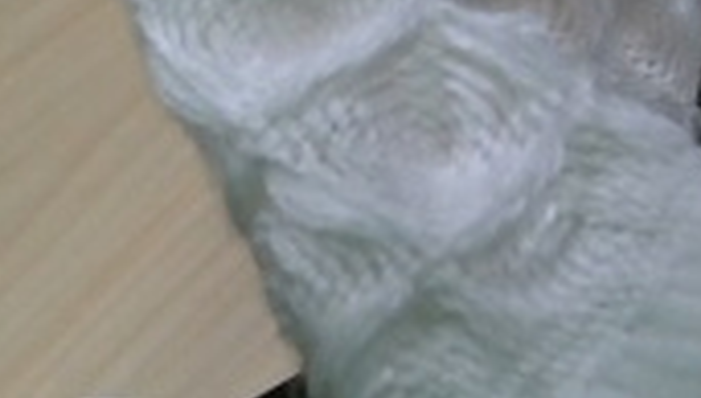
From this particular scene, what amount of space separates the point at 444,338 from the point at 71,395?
177 millimetres

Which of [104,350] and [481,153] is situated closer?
[481,153]

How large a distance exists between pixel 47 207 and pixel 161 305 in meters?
0.051

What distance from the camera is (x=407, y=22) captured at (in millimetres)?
58

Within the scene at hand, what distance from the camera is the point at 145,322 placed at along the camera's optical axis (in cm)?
22.4

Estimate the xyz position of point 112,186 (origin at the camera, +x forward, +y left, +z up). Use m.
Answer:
(0.253, 0.062, 0.004)

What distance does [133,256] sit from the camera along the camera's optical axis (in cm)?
23.7

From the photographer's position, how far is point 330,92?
2.31 inches

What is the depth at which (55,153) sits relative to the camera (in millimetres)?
266

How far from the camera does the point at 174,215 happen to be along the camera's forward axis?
9.51 inches

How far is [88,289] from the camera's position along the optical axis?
0.234 m

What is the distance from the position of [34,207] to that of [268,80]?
8.30 inches

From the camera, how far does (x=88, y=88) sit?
28.0 centimetres

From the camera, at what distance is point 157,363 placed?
0.711ft

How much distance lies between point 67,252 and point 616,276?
0.206 metres

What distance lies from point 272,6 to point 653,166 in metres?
0.028

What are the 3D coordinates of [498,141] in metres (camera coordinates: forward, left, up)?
(0.057, -0.010, 0.004)

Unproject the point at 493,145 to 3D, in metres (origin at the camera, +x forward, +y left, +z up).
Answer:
(0.057, -0.009, 0.003)

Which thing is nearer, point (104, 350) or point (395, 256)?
point (395, 256)
